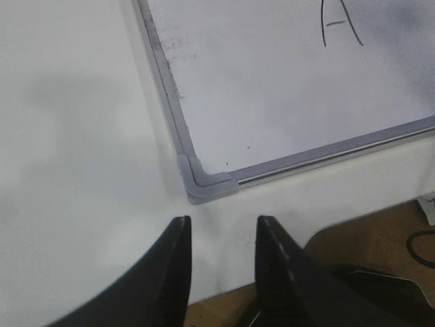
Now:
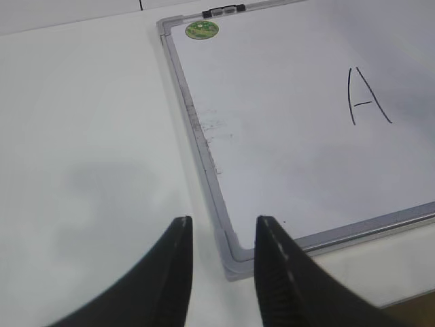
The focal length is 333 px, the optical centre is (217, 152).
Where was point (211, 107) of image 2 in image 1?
[172, 23]
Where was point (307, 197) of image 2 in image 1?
[272, 123]
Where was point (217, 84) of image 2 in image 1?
out of view
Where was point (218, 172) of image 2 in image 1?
[181, 96]
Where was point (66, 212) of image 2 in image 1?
[14, 138]
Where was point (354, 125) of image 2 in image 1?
[324, 46]
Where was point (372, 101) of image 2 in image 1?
[345, 20]
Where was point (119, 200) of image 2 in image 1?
[73, 125]
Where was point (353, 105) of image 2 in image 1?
[326, 25]
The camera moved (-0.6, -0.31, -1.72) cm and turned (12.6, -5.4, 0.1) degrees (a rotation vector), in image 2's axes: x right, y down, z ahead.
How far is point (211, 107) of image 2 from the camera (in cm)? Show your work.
Match in image 1: (172, 23)
Lens distortion: small
With the camera's turn undone = (172, 23) rotated by (-12.6, 5.4, -0.1) degrees = (205, 103)
Shift in x = 205 - 211 = -6 px, too small to triangulate
Depth ~ 44.9 cm
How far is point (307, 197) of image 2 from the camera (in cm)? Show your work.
Match in image 1: (272, 123)
Lens distortion: small
With the camera's turn undone = (272, 123) rotated by (-12.6, 5.4, -0.1) degrees = (305, 197)
Shift in x = 305 - 307 = -2 px, too small to triangulate
Depth ~ 35.7 cm
